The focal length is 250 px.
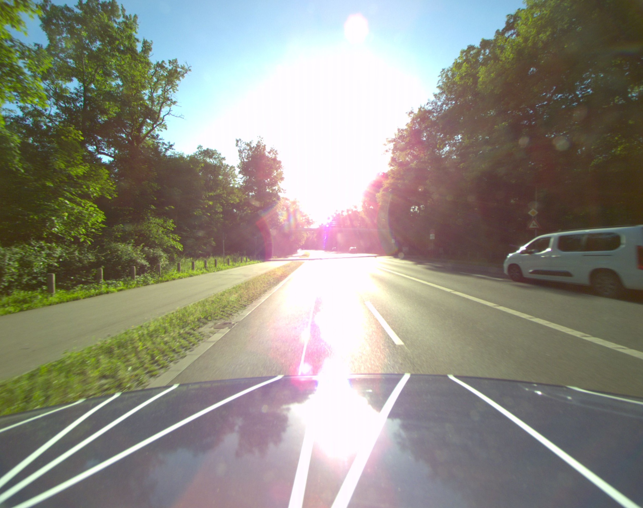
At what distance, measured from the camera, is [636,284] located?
18.2 feet

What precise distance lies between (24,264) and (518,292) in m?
15.5

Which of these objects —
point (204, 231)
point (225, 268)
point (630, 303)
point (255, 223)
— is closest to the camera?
point (630, 303)

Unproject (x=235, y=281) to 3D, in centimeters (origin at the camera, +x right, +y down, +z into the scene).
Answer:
(-459, 144, 1316)

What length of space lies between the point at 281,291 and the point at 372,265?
1279cm

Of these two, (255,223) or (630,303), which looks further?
(255,223)

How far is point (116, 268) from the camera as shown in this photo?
10674mm

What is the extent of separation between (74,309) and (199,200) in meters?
16.6

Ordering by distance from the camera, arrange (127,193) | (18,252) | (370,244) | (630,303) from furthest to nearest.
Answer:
(370,244) > (127,193) > (18,252) > (630,303)

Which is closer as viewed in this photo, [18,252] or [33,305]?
[33,305]

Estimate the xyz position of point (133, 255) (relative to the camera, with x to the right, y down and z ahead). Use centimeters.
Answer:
(-893, 7, 1178)

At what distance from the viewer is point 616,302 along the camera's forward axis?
6.29 metres

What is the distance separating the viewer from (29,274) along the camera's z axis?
7871 millimetres

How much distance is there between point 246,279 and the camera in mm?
13798

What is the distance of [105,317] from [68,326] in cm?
71

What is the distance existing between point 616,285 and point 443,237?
145 feet

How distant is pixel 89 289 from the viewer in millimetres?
8957

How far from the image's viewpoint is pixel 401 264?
2100 cm

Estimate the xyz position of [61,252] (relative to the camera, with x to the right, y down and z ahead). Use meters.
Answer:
(-10.10, -0.08, 9.66)

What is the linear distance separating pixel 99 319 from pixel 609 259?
1286cm

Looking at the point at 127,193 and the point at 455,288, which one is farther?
the point at 127,193

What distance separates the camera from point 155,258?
1308 cm

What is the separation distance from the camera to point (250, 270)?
1936cm
